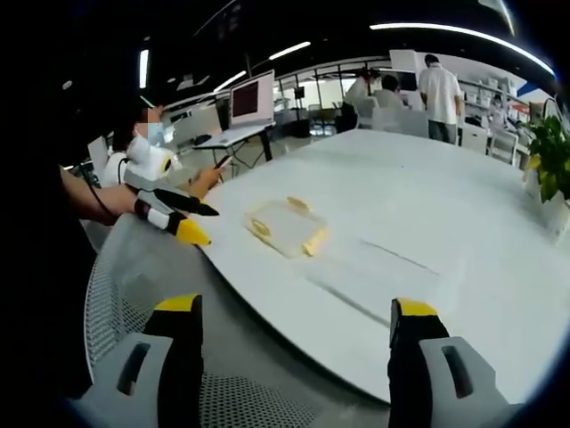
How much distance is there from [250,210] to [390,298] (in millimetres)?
354

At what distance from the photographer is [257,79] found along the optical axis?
26.67 inches

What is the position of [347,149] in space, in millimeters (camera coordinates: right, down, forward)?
(242, -293, 759)

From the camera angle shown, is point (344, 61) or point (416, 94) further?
point (344, 61)

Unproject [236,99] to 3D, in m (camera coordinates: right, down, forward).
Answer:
(-0.287, -0.607, 0.809)

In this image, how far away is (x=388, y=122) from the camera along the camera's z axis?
1.30 meters

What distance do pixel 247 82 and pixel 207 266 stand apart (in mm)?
847

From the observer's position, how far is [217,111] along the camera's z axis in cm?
442.5

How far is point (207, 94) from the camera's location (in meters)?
4.22

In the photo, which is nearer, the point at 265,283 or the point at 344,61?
the point at 265,283

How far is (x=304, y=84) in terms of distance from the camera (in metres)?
4.30

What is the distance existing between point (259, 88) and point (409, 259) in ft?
2.77

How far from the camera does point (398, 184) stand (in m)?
0.44

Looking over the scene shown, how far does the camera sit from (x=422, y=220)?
30.8 centimetres

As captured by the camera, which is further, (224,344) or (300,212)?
(300,212)

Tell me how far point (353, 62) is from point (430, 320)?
5712 millimetres

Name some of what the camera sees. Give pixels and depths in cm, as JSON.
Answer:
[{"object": "monitor", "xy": [251, 98], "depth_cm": 74.0}, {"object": "desk", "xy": [427, 205], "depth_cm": 34.2}]

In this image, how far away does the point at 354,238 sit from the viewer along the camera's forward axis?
0.31 metres
